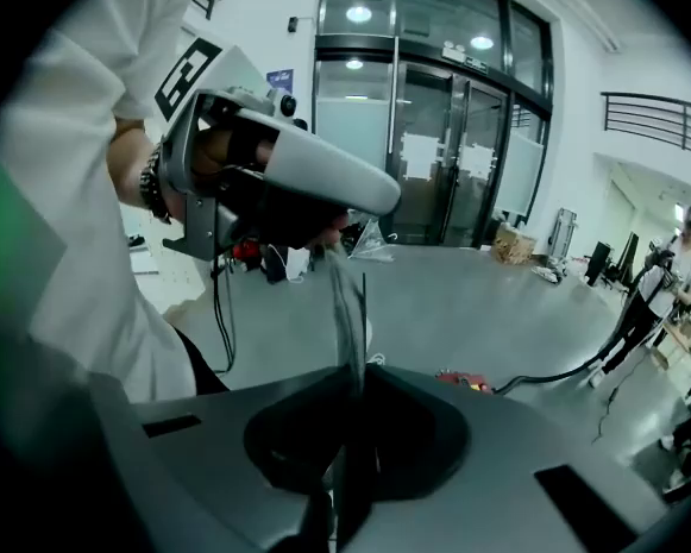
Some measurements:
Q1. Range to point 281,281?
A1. 183 centimetres

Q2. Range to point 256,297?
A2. 162 centimetres

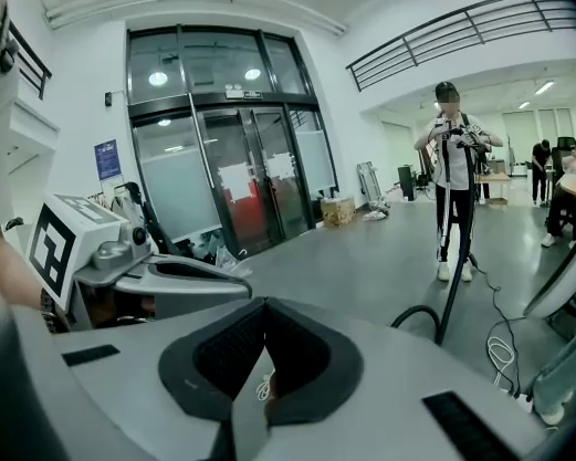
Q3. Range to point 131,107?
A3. 134 centimetres

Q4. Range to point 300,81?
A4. 295 centimetres

